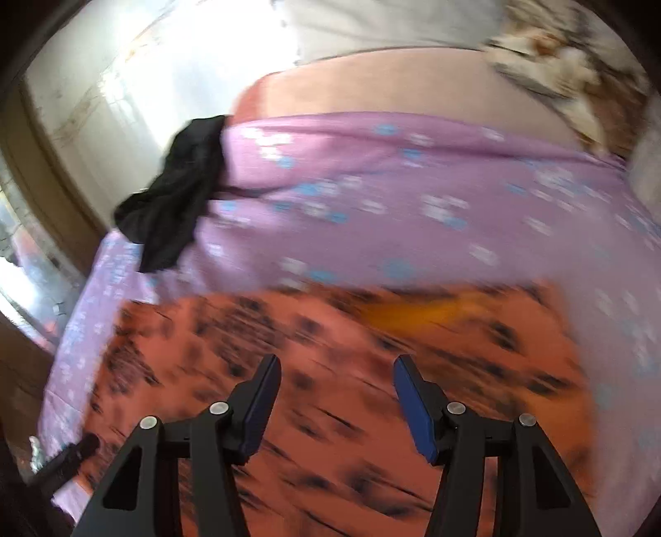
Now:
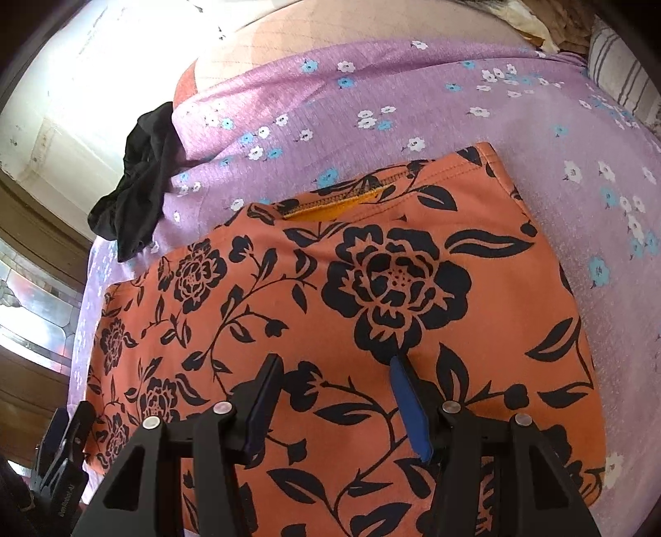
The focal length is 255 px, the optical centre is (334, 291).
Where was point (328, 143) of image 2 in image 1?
[397, 226]
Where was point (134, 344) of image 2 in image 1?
[155, 382]
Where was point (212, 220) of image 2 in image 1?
[258, 272]
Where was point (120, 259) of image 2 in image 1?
[140, 269]
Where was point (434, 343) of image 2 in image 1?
hidden
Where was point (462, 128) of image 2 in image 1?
[524, 243]
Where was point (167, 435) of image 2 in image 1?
on the gripper
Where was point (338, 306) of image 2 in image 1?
hidden
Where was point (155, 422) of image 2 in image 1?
on the gripper
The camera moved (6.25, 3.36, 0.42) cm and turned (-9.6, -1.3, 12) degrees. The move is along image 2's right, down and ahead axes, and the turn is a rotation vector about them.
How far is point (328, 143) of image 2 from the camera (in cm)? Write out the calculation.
Same point in image 1: (397, 226)
Lens distortion: too large to triangulate
Estimated depth ≈ 25.1 cm
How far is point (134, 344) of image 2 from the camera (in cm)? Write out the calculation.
Same point in image 1: (155, 382)
Lens distortion: too large to triangulate
Estimated depth ≈ 20.5 cm
